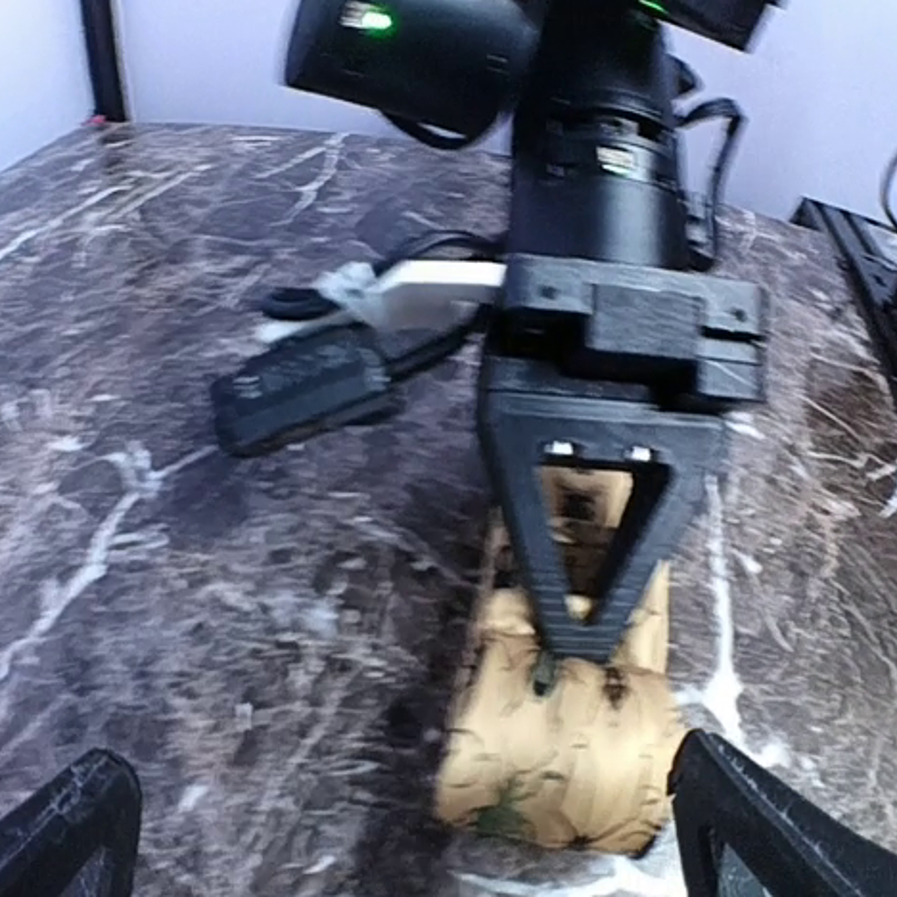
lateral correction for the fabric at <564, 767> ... Right.
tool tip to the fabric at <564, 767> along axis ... 0.027 meters.
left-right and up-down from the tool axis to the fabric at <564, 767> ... Right by 0.036 meters, down by 0.032 meters.
